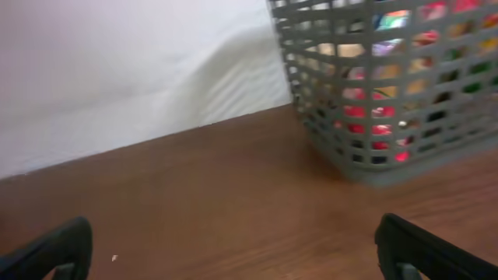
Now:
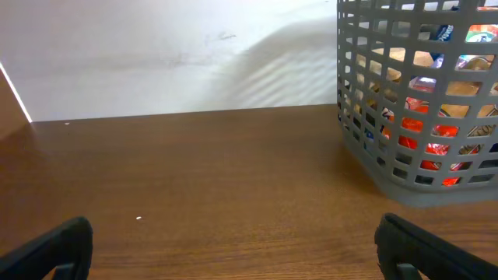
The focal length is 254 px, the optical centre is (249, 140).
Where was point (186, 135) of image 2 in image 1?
[154, 163]
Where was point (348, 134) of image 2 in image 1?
[308, 130]
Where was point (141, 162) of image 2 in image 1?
[111, 201]
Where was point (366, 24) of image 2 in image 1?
[295, 26]
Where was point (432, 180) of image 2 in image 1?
[385, 158]
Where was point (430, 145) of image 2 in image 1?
[375, 126]
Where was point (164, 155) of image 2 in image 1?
[134, 188]
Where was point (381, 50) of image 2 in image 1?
[313, 47]
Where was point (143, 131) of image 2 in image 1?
[110, 167]
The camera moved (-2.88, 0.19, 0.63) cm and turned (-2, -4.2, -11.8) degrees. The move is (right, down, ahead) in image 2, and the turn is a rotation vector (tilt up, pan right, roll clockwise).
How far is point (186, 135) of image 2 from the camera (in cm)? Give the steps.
Same point in image 1: (154, 163)
Lens distortion: small
With the camera's turn undone = (154, 163) rotated by (2, 4.2, 11.8) degrees = (173, 136)
Disparity in x = 173 - 186 = -13 px
Pixels from centre = 173 - 249 = -76 px
Depth = (focal length × move right - pixels from centre × move ahead) / disparity = (254 × (-2.88) - (-76) × 0.63) / (-13) = (-731.52 - (-47.88)) / (-13) = -683.64 / (-13) = 52.6 cm
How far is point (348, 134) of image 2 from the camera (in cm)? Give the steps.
Same point in image 1: (308, 130)
Lens distortion: small
With the camera's turn undone = (308, 130) rotated by (2, 4.2, 11.8) degrees = (330, 135)
Disparity in x = 330 - 348 = -18 px
Pixels from centre = 330 - 249 = 81 px
Depth = (focal length × move right - pixels from centre × move ahead) / disparity = (254 × (-2.88) - 81 × 0.63) / (-18) = (-731.52 - 51.03) / (-18) = -782.55 / (-18) = 43.5 cm
